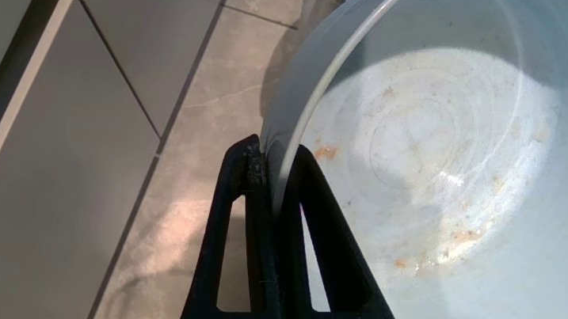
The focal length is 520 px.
What depth does the camera see the surface at column 459, row 206 at?
A) 23.2 centimetres B) 49.4 centimetres
A
Please compute the straight-line distance between the light-blue bowl near column 493, row 149 and the surface at column 62, row 75.
A) 12.6 centimetres B) 24.9 centimetres C) 49.2 centimetres
B
Seen from the camera, which is farther off, the surface at column 62, row 75 or the light-blue bowl near column 493, row 149?
A) the light-blue bowl near column 493, row 149 B) the surface at column 62, row 75
B
What depth does the camera see the surface at column 519, row 95 at?
A) 47.4 centimetres B) 21.8 centimetres
B
